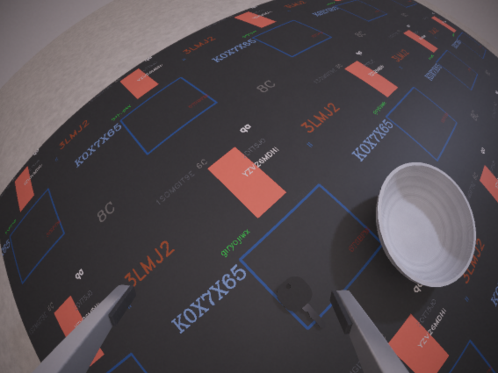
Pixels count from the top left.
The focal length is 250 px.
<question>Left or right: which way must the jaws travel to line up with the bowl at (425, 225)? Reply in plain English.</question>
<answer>To bring the tool in line with the bowl at (425, 225), nudge it right.</answer>
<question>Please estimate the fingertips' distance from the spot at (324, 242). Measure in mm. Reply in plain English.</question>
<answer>The gap between the jaw tips and the spot at (324, 242) is about 112 mm.</answer>
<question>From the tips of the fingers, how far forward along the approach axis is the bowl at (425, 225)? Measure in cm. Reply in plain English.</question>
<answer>Measured along the approach axis, the fingertips are short of the bowl at (425, 225) by 9 cm.</answer>
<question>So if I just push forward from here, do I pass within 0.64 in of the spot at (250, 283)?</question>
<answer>no</answer>
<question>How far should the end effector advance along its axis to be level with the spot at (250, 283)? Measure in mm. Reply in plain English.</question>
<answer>Along the tool axis, the spot at (250, 283) sits beyond the tool tip by 71 mm.</answer>
